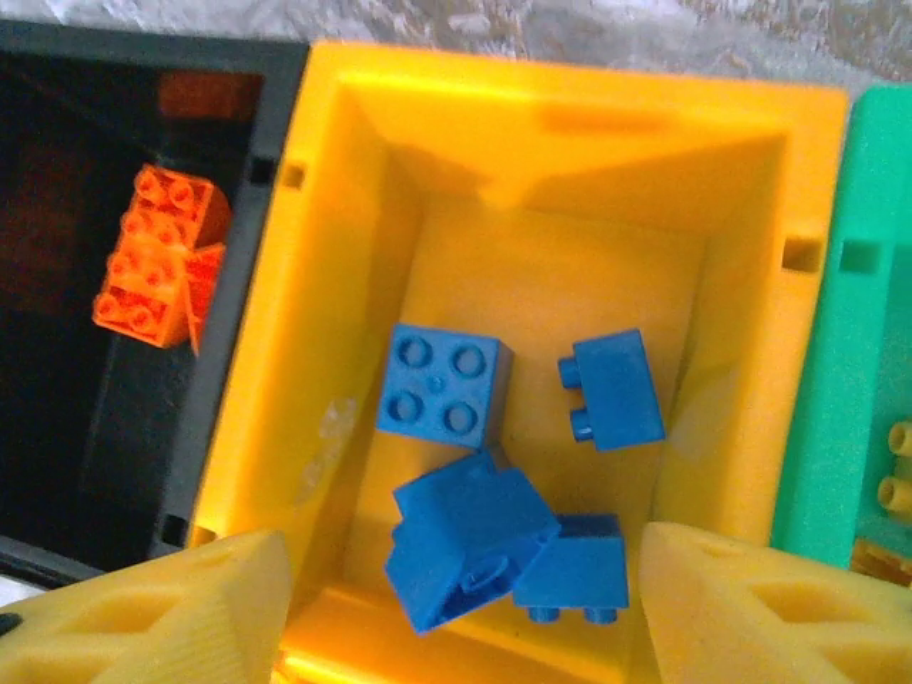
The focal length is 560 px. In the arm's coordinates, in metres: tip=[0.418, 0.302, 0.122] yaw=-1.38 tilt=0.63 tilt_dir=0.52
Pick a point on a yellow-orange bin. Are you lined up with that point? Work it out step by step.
Yellow-orange bin: pixel (570, 114)
Where the gripper would land, going straight down: (509, 509)
Error right in the image ≈ 0.020 m
Error up in the image ≈ 0.090 m
Image right, in the arm's axes = (cos(yaw), sin(yaw)) = (cos(-1.38), sin(-1.38)) = (0.190, -0.982)
Image up, in the arm's axes = (-sin(yaw), cos(yaw)) = (0.982, 0.190)
Move = error right × image right + error up × image up = 0.020 × (0.190, -0.982) + 0.090 × (0.982, 0.190) = (0.092, -0.003) m
Target = tip + move = (0.418, 0.302) + (0.092, -0.003) = (0.510, 0.299) m
Distance to move = √(0.092² + (-0.003)²) = 0.092 m
Lined up (within 0.02 m)? 0.092 ≥ 0.02, so no
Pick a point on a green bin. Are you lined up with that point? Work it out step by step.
Green bin: pixel (841, 399)
Where the gripper would land, going straight down: (509, 509)
Error right in the image ≈ 0.067 m
Error up in the image ≈ 0.025 m
Image right, in the arm's axes = (cos(yaw), sin(yaw)) = (cos(-1.38), sin(-1.38)) = (0.190, -0.982)
Image up, in the arm's axes = (-sin(yaw), cos(yaw)) = (0.982, 0.190)
Move = error right × image right + error up × image up = 0.067 × (0.190, -0.982) + 0.025 × (0.982, 0.190) = (0.037, -0.061) m
Target = tip + move = (0.418, 0.302) + (0.037, -0.061) = (0.455, 0.241) m
Distance to move = √(0.037² + (-0.061)²) = 0.071 m
Lined up (within 0.02 m)? 0.071 ≥ 0.02, so no
